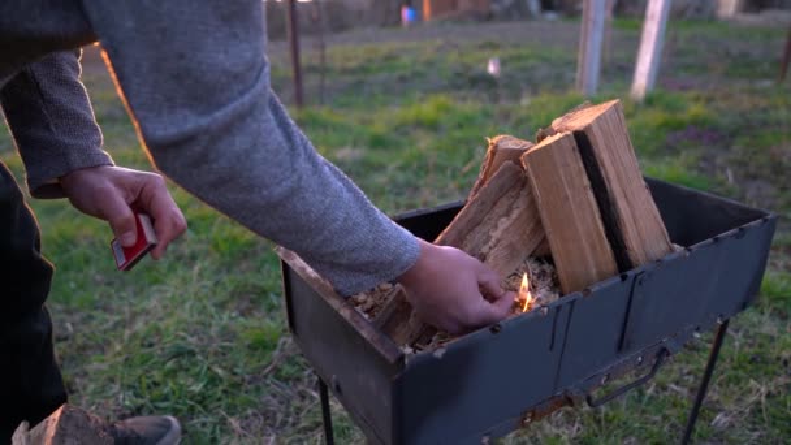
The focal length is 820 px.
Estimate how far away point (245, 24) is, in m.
0.584
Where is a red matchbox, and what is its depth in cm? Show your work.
Location: (138, 246)
Edges: (119, 269), (150, 217)
Apparent size = sqrt((150 - 119)^2 + (269 - 217)^2) = 61 px
True size ≈ 5.7 cm
Distance = focal length * true size / apparent size = 820 * 5.7 / 61 = 76.6 cm
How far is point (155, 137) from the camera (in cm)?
57.3
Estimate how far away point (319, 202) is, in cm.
63.9
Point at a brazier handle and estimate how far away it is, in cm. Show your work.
Location: (630, 384)
Edges: (589, 406), (669, 354)
Apparent size = sqrt((669 - 589)^2 + (406 - 354)^2) = 95 px
True size ≈ 9.9 cm
Distance = focal length * true size / apparent size = 820 * 9.9 / 95 = 85.5 cm
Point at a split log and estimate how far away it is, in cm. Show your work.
Location: (482, 230)
Edges: (398, 342), (531, 145)
Apparent size = sqrt((531 - 398)^2 + (342 - 145)^2) = 238 px
True size ≈ 25.1 cm
Distance = focal length * true size / apparent size = 820 * 25.1 / 238 = 86.5 cm
